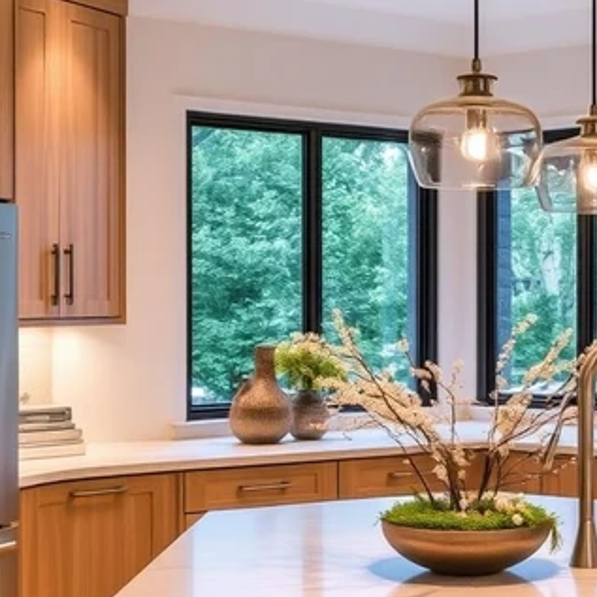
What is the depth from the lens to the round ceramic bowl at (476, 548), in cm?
273.4
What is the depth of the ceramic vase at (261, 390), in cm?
555.9
